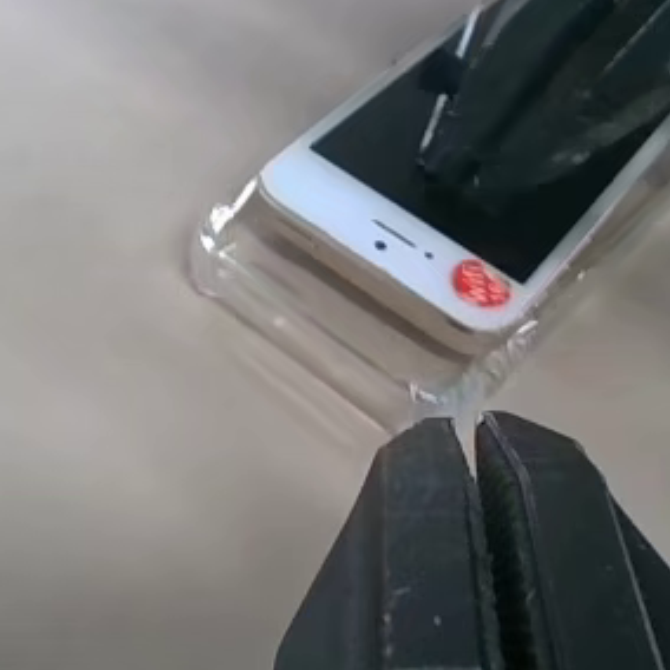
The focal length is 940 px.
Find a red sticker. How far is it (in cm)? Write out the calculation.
Pixel: (482, 284)
Endpoints: (454, 266), (501, 306)
Size in pixels = sqrt((501 - 454)^2 + (306 - 266)^2) = 62 px
True size ≈ 1.1 cm
Distance from the camera = focal length * true size / size in pixels = 940 * 1.1 / 62 = 16.7 cm
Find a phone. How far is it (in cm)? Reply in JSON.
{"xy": [411, 234], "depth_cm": 16.7}
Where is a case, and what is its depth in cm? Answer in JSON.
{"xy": [319, 329], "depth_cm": 16.4}
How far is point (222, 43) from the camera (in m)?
0.200
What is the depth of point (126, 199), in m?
0.171
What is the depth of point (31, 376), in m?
0.145
